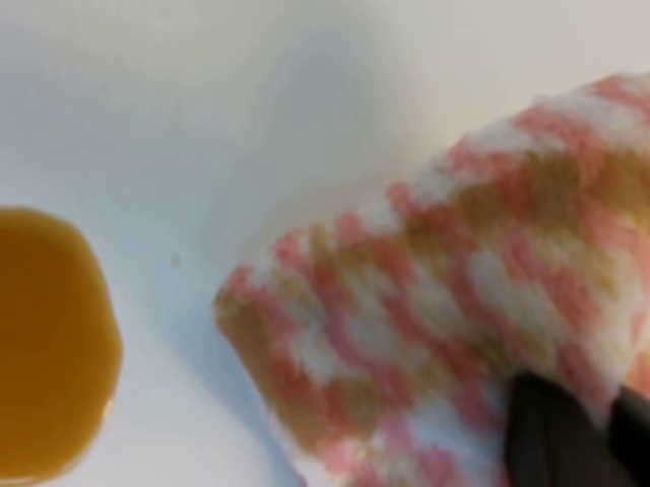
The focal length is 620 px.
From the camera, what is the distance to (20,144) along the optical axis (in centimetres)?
16.3

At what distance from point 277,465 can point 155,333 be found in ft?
0.171

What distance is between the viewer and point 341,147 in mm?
186

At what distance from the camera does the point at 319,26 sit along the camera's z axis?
0.185 m

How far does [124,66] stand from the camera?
0.170m

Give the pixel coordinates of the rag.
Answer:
(457,305)

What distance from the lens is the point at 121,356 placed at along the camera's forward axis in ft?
0.553

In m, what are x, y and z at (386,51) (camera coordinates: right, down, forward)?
(0.022, -0.065, 0.190)

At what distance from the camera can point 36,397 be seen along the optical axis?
0.535 ft

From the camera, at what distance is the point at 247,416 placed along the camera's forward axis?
177 mm

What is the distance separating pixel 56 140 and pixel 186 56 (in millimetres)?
42

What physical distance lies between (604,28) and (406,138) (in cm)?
8.4

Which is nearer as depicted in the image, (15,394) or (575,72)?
(15,394)

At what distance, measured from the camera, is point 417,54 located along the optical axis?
7.60 inches

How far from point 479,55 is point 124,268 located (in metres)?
0.128

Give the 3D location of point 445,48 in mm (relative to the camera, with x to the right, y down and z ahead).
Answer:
(41, -67, 196)
